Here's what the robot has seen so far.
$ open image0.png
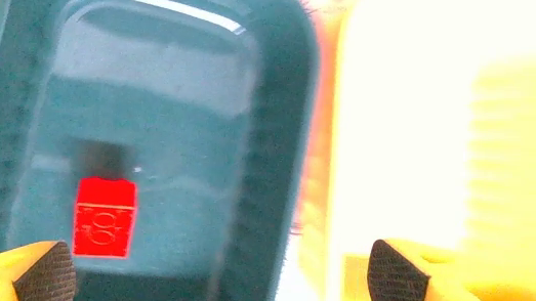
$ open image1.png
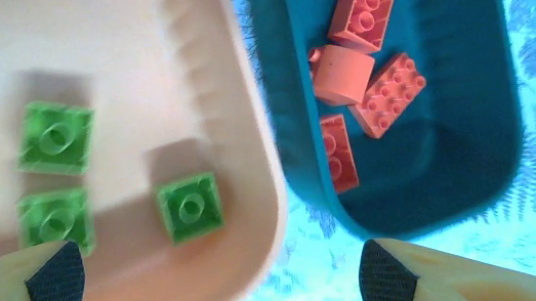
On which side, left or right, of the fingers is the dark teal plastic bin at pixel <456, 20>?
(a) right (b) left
(a) right
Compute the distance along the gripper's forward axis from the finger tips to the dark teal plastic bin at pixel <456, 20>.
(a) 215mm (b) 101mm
(a) 215mm
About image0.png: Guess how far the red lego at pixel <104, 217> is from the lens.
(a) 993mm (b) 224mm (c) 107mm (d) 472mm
(b) 224mm
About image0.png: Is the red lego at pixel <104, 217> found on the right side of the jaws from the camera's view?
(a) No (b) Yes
(a) No
